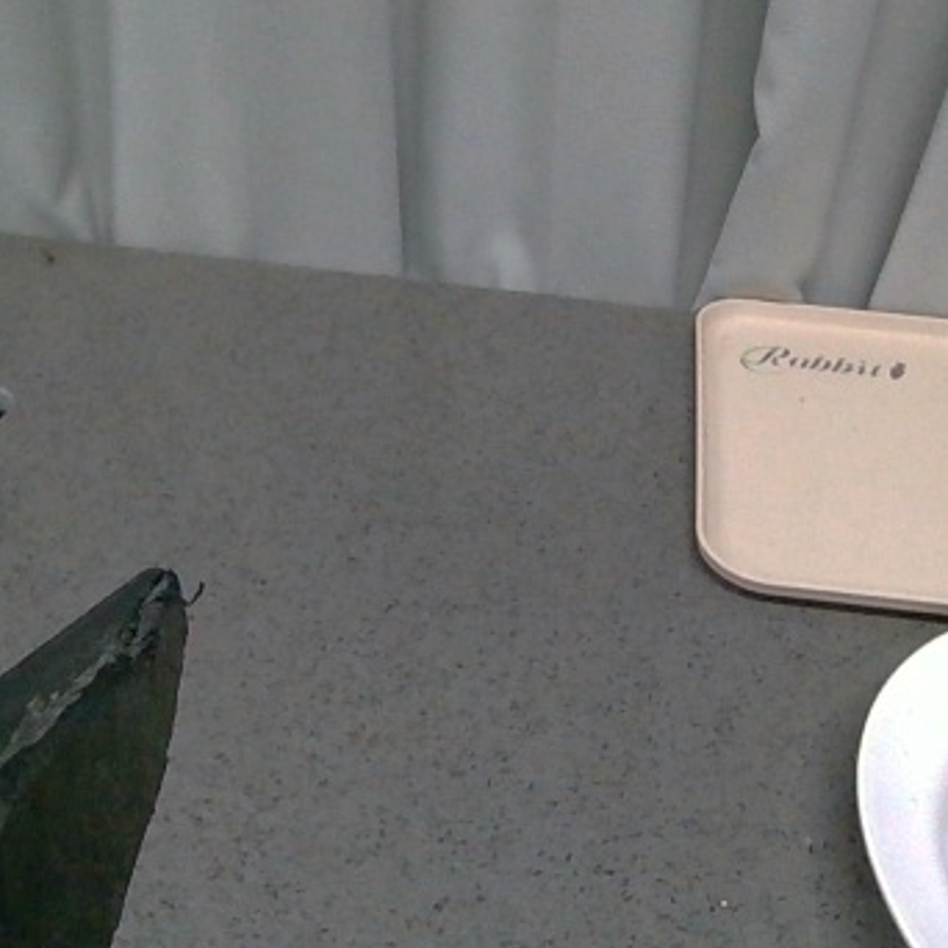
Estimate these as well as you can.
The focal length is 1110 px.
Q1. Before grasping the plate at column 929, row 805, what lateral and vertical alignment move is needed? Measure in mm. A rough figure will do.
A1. right by 129 millimetres, down by 246 millimetres

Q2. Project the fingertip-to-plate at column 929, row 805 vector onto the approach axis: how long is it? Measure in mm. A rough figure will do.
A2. 185 millimetres

